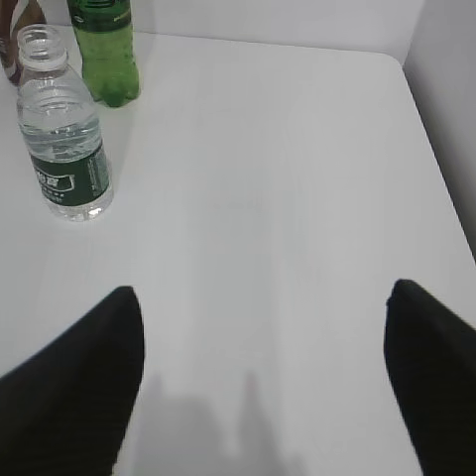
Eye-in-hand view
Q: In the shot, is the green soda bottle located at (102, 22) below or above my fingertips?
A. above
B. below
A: A
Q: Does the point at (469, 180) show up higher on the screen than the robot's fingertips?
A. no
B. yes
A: B
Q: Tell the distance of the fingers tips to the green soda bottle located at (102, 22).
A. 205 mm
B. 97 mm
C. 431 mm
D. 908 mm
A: C
